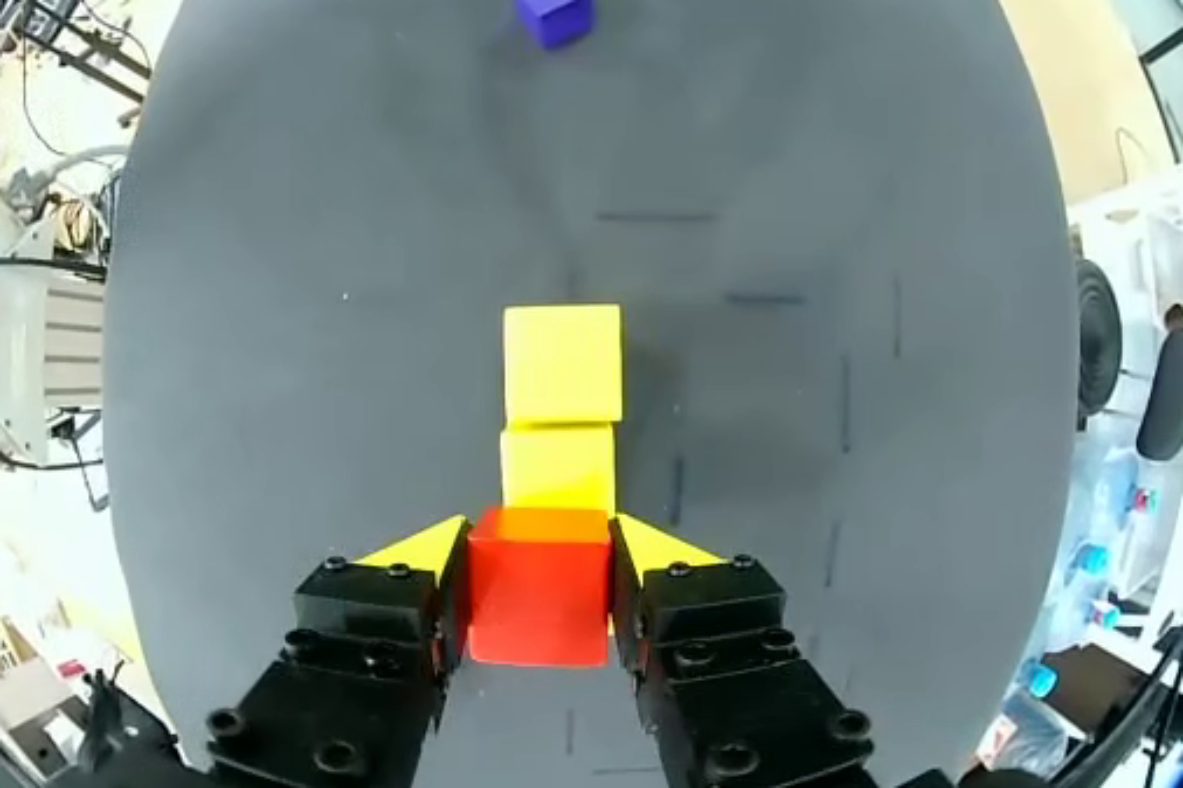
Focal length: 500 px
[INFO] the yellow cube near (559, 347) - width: 0.029 m.
